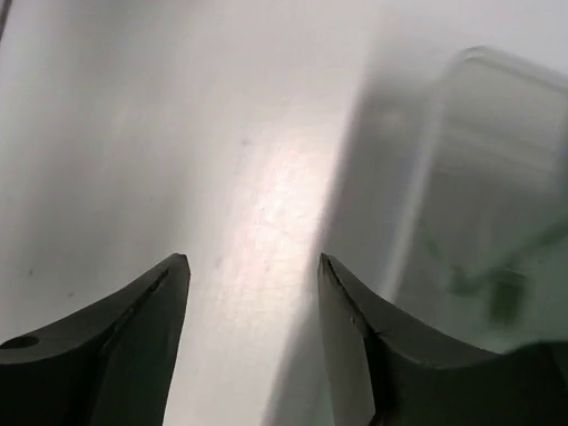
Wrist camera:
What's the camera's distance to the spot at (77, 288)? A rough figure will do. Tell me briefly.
The spot at (77, 288) is at a depth of 34 cm.
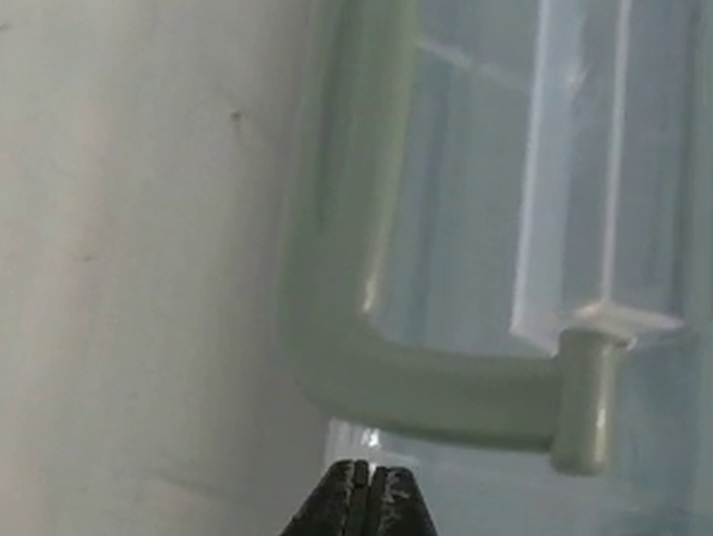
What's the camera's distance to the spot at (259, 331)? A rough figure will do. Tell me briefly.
The spot at (259, 331) is at a depth of 30 cm.
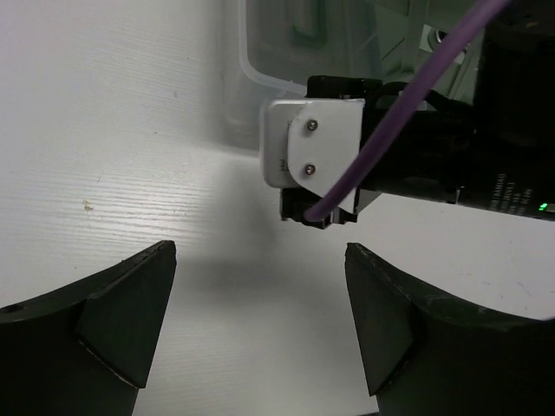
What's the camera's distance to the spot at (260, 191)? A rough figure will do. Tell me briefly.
The spot at (260, 191) is at a depth of 39 cm.
